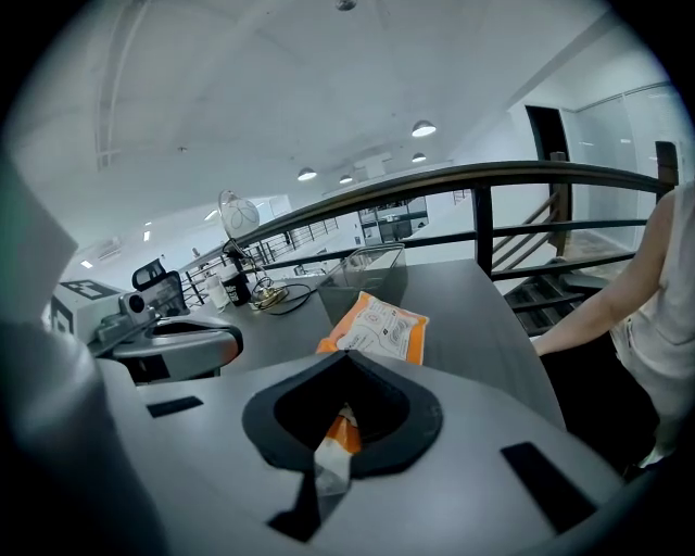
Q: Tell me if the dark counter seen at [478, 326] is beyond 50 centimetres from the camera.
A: No
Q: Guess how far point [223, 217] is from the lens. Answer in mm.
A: 392
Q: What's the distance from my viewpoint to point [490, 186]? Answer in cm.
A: 35.4
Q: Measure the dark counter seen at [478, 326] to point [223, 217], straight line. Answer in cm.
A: 63.4
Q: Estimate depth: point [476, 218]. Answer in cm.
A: 42.8
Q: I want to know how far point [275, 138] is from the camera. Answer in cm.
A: 274.4
